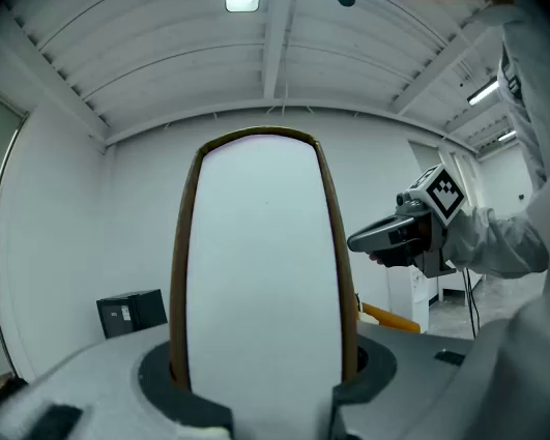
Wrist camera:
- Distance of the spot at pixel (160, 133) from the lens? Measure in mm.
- Close to 1431 millimetres.
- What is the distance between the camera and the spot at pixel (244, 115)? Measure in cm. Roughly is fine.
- 158 centimetres or so.
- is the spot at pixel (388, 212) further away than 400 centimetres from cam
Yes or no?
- no
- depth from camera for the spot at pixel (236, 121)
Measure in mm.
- It's about 1553 millimetres away.
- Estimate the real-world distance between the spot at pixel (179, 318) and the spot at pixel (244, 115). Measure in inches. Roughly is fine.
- It comes to 78 inches.
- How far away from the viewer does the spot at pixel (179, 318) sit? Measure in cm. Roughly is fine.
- Somewhere near 5 centimetres.
